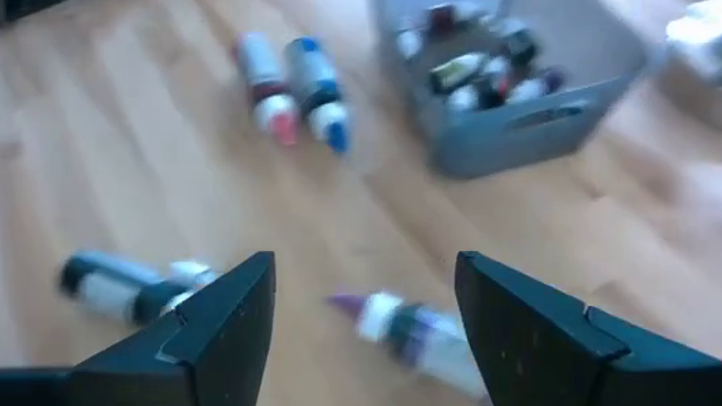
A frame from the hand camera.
### how far away is the red-capped at (265, 85) from the camera in this shot
Use cm. No need to be exact. Reply in plain English.
About 35 centimetres from the camera.

### Is the purple bottle at (425, 338) set back farther from the camera than the surface at (392, 4)? Reply YES or NO.
NO.

### How far is the purple bottle at (425, 338) to the red-capped at (265, 85), in cm? No need to be exact. Reply in plain English.
The distance is about 23 centimetres.

### what is distance of the surface at (254, 191) to the camera
Use cm. No need to be exact. Reply in plain English.
34 centimetres or so.

### how far away is the surface at (48, 52) from the camera in this shot
Use cm. No need to be exact. Reply in plain English.
It's roughly 44 centimetres from the lens.

### does the surface at (411, 192) sit closer to the lens than the surface at (389, 89) does
Reply YES or NO.
YES.

### Based on this photo, what's the distance between the surface at (411, 192) and the surface at (392, 4), in cm? No need to be exact. Reply in plain English.
I get 18 centimetres.

